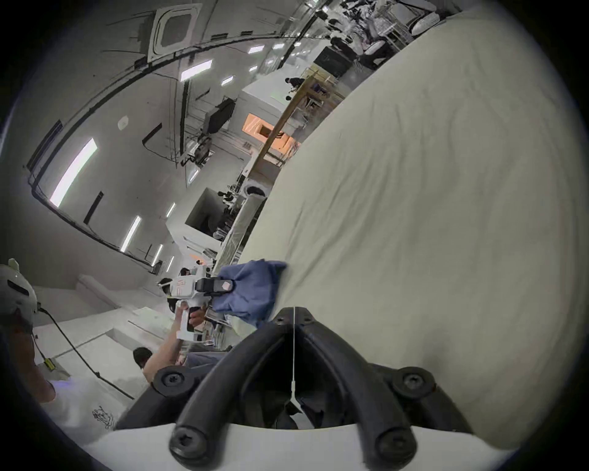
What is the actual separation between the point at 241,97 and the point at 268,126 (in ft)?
5.764

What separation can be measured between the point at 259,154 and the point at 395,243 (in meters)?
2.352

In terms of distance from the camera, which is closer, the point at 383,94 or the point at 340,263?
the point at 340,263

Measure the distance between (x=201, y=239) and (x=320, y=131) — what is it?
666.6 cm

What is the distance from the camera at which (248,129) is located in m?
6.799

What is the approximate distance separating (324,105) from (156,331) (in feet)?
28.654

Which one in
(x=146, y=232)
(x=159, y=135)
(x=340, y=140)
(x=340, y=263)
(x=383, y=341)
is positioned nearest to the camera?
(x=383, y=341)

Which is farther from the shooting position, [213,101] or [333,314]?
[213,101]

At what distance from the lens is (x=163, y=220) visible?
698.8 cm

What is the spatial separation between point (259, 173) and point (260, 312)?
8.664 ft

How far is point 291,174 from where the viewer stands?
0.902 m

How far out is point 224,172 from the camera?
7026mm

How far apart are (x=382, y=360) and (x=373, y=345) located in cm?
1.8

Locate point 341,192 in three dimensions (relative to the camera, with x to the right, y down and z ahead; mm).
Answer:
(90, -83, 321)

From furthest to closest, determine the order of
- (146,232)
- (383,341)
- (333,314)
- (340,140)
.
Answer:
(146,232), (340,140), (333,314), (383,341)

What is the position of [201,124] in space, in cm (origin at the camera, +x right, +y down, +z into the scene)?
(-412.6, -489.6, 597.0)

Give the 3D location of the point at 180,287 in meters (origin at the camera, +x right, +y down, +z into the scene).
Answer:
(-0.335, 0.152, 0.428)

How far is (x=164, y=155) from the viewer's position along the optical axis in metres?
5.743

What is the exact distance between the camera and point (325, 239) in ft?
0.962

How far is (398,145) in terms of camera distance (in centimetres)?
22.1

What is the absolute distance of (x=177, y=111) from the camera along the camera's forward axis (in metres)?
4.170

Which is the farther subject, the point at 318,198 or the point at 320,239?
the point at 318,198

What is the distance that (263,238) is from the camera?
727 millimetres
